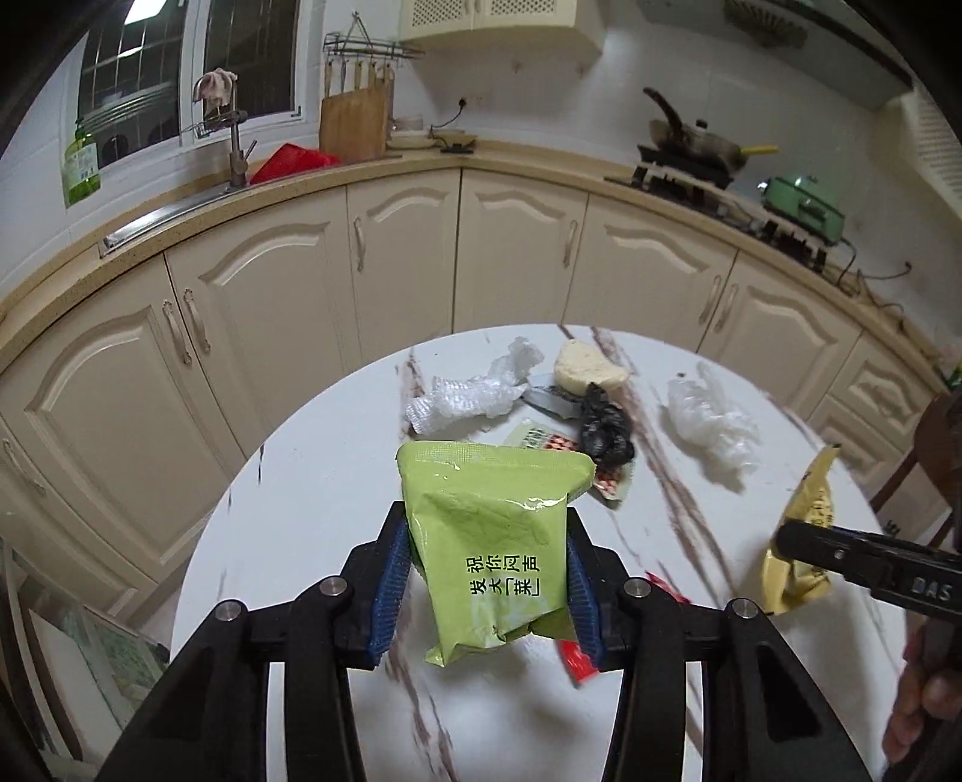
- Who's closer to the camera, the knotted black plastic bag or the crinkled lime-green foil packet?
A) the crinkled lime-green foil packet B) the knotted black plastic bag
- A)
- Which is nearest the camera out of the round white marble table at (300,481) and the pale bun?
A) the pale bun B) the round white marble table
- B)
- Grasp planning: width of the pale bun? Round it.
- 2 in.
